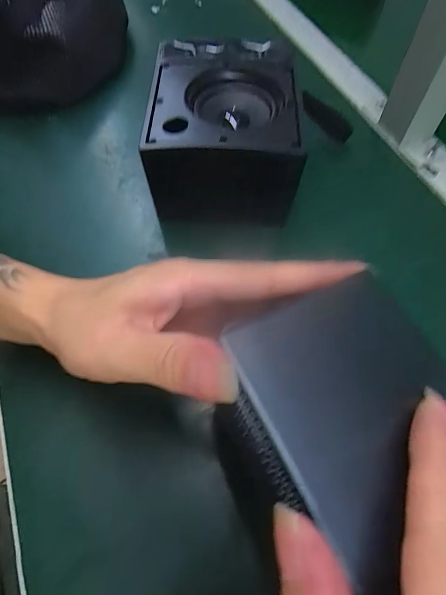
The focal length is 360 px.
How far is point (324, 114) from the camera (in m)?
0.33
